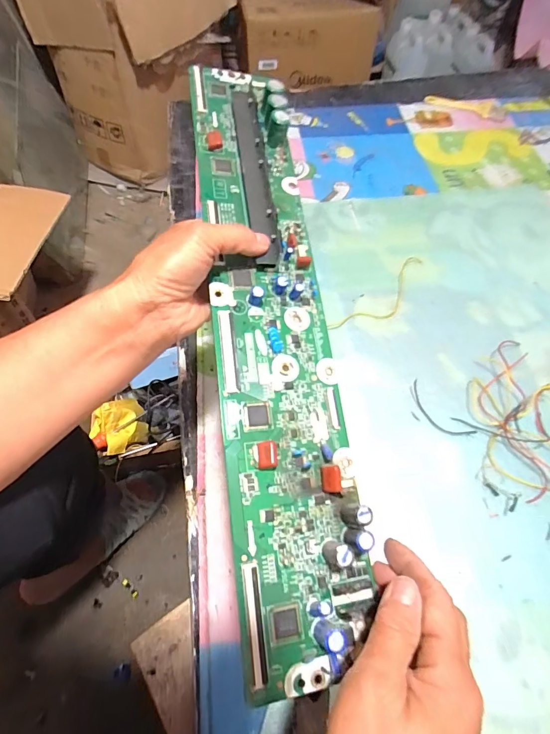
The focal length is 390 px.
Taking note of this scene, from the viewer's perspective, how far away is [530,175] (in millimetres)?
711

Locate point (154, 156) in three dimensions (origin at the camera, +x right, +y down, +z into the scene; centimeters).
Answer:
(-33.1, -57.7, 106.2)

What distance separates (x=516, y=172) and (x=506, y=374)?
459mm

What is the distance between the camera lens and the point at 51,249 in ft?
2.98

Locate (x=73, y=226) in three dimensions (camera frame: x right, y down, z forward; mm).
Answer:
(-533, -372, 1026)

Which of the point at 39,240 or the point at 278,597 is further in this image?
the point at 39,240

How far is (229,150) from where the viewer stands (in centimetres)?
34.5

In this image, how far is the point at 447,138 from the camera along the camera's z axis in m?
0.78

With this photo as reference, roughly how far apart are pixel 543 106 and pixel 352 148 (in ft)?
1.56

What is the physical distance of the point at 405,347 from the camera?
20.65 inches

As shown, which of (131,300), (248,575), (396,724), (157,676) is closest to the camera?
(396,724)

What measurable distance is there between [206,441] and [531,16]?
4.756 ft

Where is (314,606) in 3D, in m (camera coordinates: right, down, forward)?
(0.024, 0.145, 0.233)

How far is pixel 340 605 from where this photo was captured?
0.24 m

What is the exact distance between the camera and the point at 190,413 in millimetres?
486

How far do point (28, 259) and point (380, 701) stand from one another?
694 mm

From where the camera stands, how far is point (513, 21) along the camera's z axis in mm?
1113

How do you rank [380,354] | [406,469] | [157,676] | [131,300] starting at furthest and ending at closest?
[380,354], [406,469], [157,676], [131,300]

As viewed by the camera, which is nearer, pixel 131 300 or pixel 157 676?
pixel 131 300

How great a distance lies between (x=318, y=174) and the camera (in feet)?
2.36

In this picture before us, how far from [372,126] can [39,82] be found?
2.830 feet

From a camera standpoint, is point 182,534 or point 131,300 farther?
point 182,534

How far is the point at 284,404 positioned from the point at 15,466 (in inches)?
7.47
